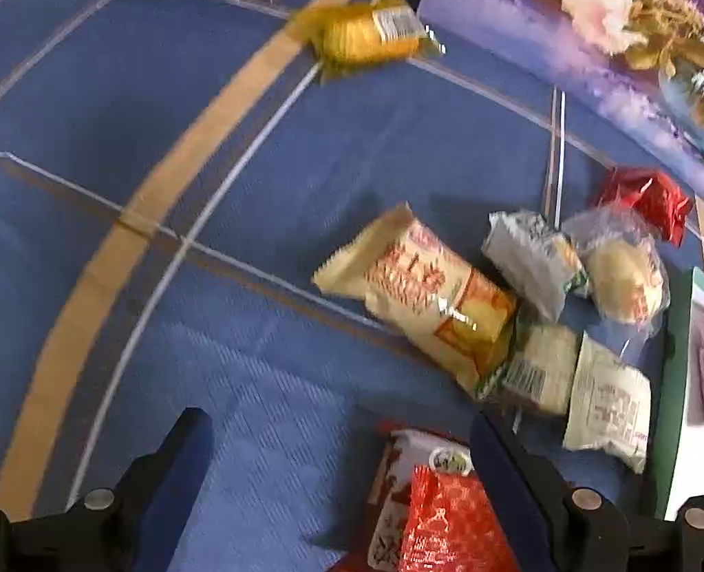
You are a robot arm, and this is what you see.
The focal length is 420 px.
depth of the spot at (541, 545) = 7 centimeters
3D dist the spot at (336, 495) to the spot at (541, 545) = 13 centimeters
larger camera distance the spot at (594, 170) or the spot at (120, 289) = The spot at (594, 170)
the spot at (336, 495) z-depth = 18 centimeters
